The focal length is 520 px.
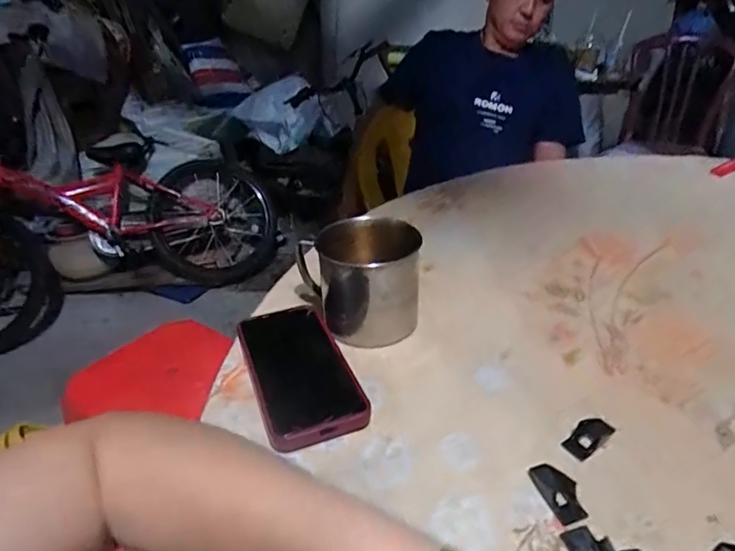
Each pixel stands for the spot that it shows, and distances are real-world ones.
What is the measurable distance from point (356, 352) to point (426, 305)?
0.095 m

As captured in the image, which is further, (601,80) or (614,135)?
(614,135)

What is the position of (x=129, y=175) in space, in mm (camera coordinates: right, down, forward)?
(-799, -336, 1735)

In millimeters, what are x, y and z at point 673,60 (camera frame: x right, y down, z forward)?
(1267, -892, 2168)

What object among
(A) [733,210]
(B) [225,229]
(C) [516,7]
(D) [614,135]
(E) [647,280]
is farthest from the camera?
(D) [614,135]

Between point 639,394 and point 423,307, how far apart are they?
0.652ft

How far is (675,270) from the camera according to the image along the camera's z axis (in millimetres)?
581

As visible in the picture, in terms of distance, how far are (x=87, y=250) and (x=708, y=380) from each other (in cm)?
176.5

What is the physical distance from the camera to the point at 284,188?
2.494 meters

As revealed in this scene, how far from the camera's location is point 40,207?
61.80 inches

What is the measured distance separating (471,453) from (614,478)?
0.313ft

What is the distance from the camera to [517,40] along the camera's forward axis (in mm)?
1433

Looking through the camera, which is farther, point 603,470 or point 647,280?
point 647,280

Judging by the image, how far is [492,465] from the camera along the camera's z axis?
1.188ft

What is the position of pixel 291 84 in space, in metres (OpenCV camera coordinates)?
(-0.366, -0.916, 2.485)

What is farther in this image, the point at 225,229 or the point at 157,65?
the point at 225,229

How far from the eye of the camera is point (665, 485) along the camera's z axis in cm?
34.8

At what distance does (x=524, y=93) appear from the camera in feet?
4.733

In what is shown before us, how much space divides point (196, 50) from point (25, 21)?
2.534ft

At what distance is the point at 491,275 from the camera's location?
22.79 inches

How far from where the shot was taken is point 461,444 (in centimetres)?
37.8

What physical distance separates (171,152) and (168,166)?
139mm

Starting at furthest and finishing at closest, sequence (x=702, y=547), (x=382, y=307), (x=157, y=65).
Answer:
(x=157, y=65), (x=382, y=307), (x=702, y=547)
